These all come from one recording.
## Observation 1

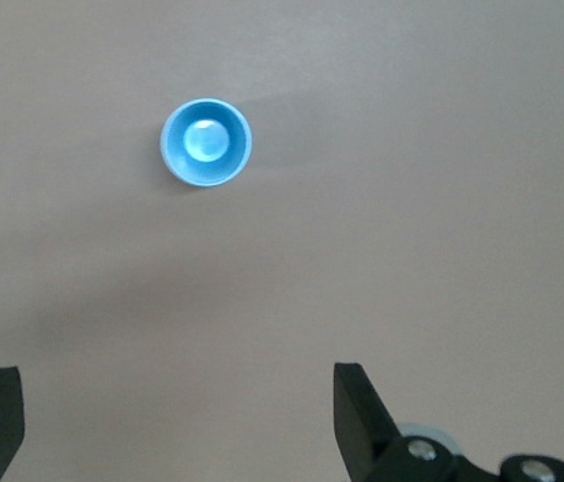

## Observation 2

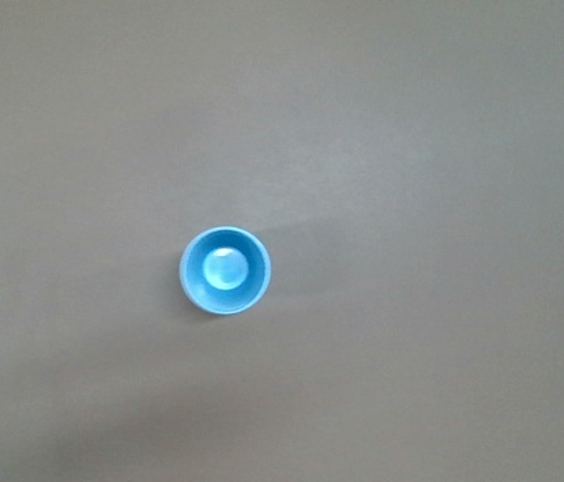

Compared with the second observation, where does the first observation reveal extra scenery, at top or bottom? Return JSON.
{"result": "bottom"}
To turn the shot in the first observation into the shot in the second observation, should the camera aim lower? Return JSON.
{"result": "no"}
